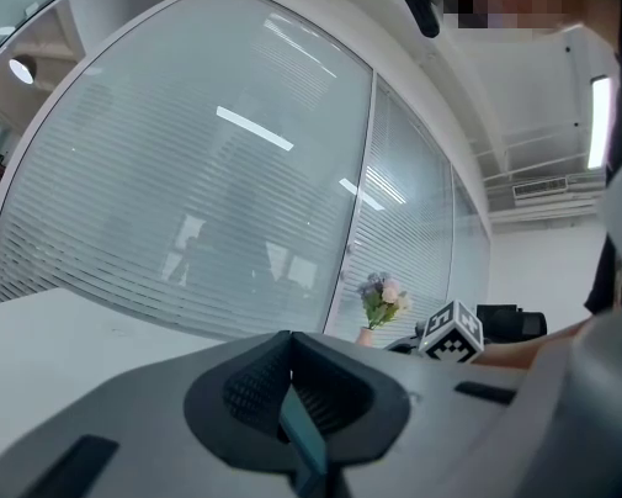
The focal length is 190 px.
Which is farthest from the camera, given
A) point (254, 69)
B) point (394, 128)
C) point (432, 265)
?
point (432, 265)

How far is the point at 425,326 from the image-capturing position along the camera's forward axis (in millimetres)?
272

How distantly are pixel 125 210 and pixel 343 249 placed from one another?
692 mm

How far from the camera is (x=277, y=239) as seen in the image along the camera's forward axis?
558 millimetres

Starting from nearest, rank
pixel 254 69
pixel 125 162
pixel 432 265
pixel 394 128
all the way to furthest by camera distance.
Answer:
pixel 125 162 → pixel 254 69 → pixel 394 128 → pixel 432 265

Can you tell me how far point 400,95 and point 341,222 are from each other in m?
1.242

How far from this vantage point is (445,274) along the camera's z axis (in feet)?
4.169

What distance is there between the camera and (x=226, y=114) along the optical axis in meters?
0.458

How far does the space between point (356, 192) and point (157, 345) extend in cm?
80.2

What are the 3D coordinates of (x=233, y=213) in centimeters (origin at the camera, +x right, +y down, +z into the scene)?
(-21.6, -9.8, 48.4)

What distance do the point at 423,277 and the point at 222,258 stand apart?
110.6 cm

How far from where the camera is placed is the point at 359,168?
752 millimetres

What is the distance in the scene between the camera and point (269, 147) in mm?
539

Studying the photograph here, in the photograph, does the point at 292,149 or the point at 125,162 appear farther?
the point at 292,149

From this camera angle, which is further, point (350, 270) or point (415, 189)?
point (415, 189)

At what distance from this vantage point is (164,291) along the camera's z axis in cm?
38.7

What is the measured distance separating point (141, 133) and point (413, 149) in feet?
4.641

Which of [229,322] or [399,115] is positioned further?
[399,115]

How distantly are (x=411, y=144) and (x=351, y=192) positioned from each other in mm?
792

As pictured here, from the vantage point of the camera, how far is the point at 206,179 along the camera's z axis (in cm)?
44.0

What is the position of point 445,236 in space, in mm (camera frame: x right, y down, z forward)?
(1030, -88, 1280)

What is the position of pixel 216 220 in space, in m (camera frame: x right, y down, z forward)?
(-0.256, -0.078, 0.459)

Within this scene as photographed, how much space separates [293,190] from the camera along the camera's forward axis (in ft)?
1.924
